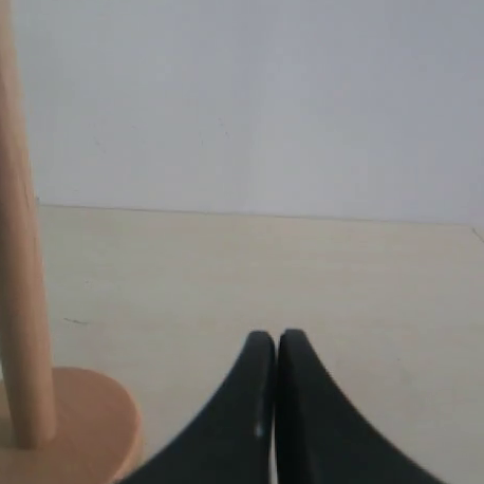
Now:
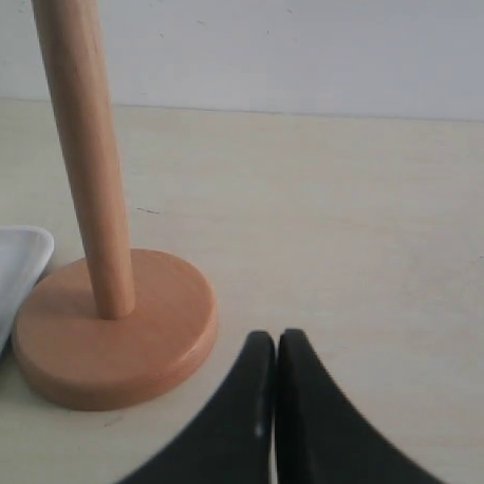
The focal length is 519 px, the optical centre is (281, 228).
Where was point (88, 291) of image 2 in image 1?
[6, 417]
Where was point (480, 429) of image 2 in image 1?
out of view
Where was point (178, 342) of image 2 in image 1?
[99, 471]
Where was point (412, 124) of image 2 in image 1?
[334, 223]
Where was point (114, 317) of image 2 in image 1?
[33, 445]
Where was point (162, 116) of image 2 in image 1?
[92, 218]
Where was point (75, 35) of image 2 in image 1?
[6, 187]
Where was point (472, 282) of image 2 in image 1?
[390, 384]
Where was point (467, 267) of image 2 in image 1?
[385, 369]
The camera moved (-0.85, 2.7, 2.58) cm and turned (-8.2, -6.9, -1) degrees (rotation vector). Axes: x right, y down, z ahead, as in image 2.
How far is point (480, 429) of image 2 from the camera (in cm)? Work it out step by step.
Match in image 1: out of view, so can't triangulate
Depth ≈ 30.4 cm
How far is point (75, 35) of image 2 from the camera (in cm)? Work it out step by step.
Match in image 1: (6, 187)
Lens distortion: small
With the camera's turn undone = (6, 187) rotated by (8.2, 6.9, 1) degrees = (78, 111)
Parallax in y = 111 - 35 = 76 px
Pixels from centre = 111 - 228 = -117 px
Depth = (focal length · move down - pixels from centre · move ahead) / parallax = (519 · 2.7 - (-117) · 2.58) / 76 = (1401.3 - (-301.86)) / 76 = 1703.16 / 76 = 22.4 cm
